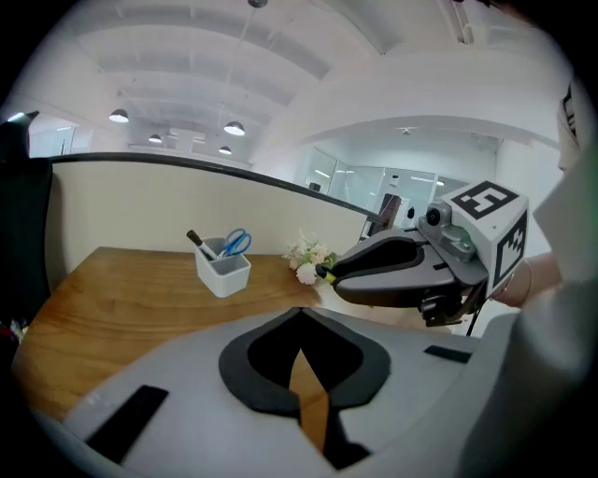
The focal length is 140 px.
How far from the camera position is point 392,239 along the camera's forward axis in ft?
0.460

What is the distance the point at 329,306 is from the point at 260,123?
5.613m

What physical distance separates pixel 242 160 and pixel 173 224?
6110mm

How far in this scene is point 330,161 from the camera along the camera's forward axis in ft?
11.633

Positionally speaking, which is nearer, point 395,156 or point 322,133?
point 322,133

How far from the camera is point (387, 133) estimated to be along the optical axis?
245.0 centimetres

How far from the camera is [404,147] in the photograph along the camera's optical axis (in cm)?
243.1

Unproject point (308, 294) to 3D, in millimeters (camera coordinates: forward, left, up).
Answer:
(368, -23, -152)

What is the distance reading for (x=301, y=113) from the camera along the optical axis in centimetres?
252.7

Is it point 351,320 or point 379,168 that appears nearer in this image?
point 351,320

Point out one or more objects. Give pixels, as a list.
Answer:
- white pen holder (221, 272)

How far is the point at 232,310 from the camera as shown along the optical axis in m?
0.248

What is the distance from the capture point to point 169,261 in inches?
12.04

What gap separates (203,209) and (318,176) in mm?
3610

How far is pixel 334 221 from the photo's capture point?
2.327ft

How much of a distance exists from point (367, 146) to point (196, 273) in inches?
170.52

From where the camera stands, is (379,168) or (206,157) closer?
(379,168)

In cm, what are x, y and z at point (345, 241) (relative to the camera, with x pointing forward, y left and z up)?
(81.9, -26.9, -1.5)
